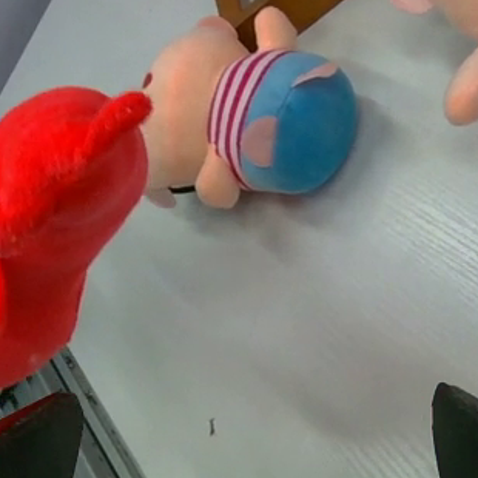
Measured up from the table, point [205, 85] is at 8.2 cm.
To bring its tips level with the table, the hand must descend 20.4 cm.
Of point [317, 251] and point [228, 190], point [228, 190] is higher.
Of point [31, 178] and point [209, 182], point [209, 182] is lower.
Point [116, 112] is 23.9 cm above the table.
